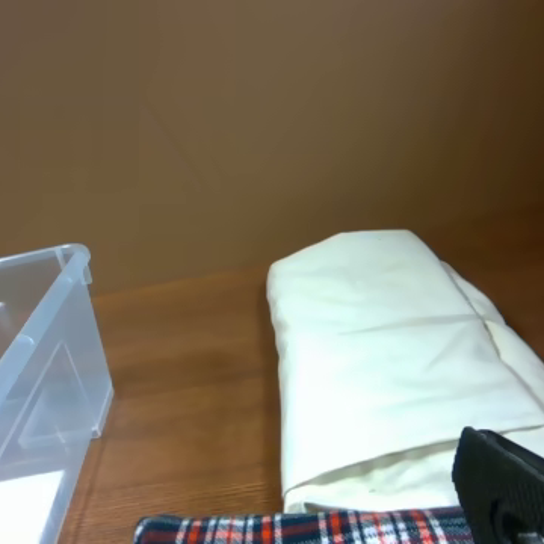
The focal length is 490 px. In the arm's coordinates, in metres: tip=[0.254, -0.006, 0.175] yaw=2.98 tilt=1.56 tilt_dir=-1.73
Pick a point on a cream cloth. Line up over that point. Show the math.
Cream cloth: pixel (408, 367)
Where the gripper would land: below the image
Offset right in the image ~ 0.091 m
Offset up in the image ~ 0.202 m
Image right, in the arm's axes = (cos(yaw), sin(yaw)) = (cos(2.98), sin(2.98)) = (-0.987, 0.161)
Image up, in the arm's axes = (-sin(yaw), cos(yaw)) = (-0.161, -0.987)
Move = offset right * image right + offset up * image up = 0.091 * (-0.987, 0.161) + 0.202 * (-0.161, -0.987) = (-0.122, -0.185) m
New position = tip + move = (0.254, -0.006) + (-0.122, -0.185) = (0.132, -0.191) m
Distance to move = sqrt((-0.122)**2 + (-0.185)**2) = 0.222 m
Already lined up (within 0.02 m)? 0.222 >= 0.02, so no
